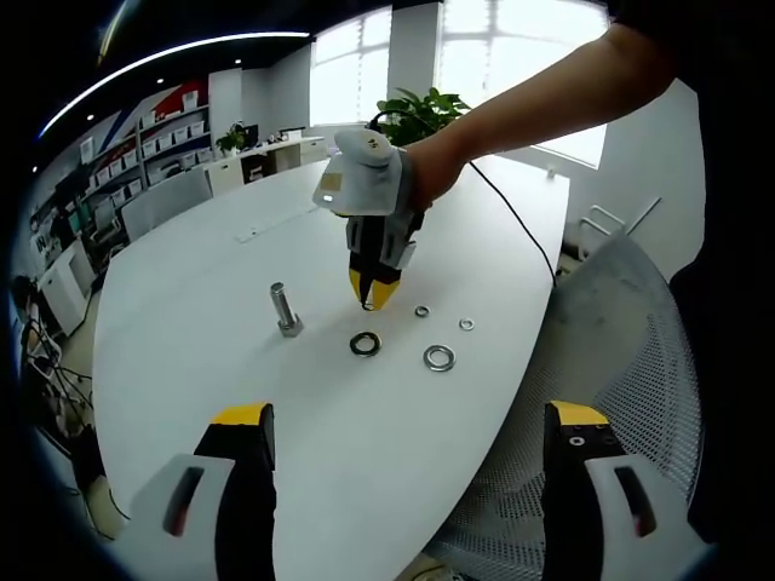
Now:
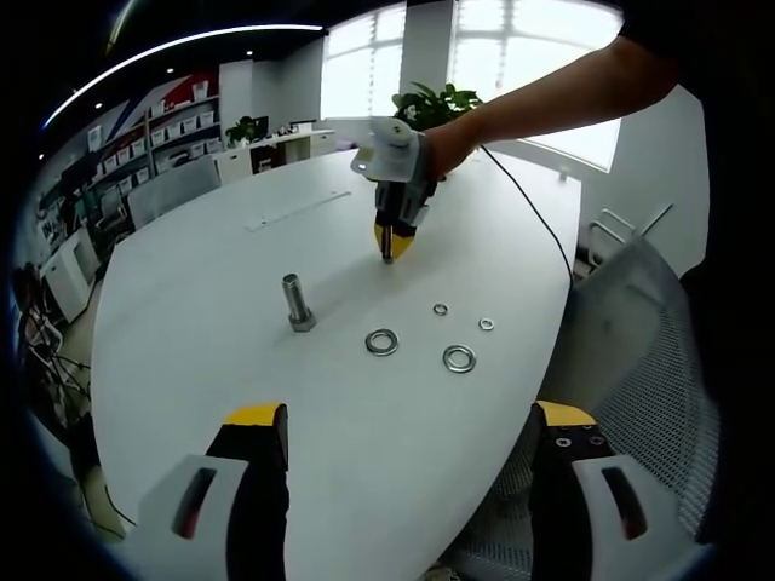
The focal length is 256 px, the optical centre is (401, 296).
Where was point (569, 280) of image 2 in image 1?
[552, 280]
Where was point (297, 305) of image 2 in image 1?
[285, 312]
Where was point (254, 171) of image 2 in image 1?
[246, 180]
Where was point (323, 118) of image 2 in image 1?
[313, 124]
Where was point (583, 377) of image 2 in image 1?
[565, 372]
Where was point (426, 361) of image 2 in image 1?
[408, 361]
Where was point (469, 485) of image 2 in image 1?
[449, 479]
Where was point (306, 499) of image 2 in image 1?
[296, 493]
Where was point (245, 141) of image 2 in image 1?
[235, 150]
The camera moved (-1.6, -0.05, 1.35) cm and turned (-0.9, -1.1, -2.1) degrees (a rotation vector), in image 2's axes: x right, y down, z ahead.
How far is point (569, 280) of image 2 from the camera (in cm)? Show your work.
Same point in image 1: (552, 280)
Lens distortion: too large to triangulate
Depth by eye ≈ 39.1 cm
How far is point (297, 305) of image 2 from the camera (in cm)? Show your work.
Same point in image 1: (285, 312)
Lens distortion: too large to triangulate
Depth by eye ≈ 25.8 cm
